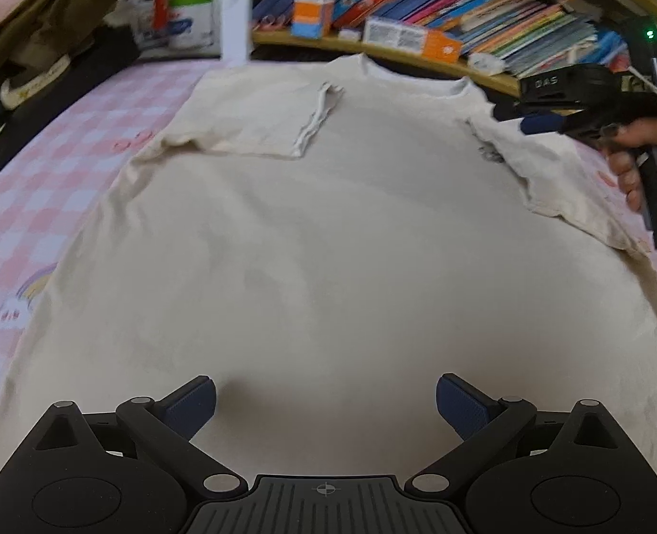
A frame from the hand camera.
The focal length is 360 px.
Q1. camera to the cream T-shirt @ column 327, row 231 distance pls
Not visible? Then just say "NOT_FOUND".
A1. 23.6 centimeters or so.

Q2. What's the distance from my viewpoint to the spot at column 531, row 155?
A2. That's 35.6 centimeters.

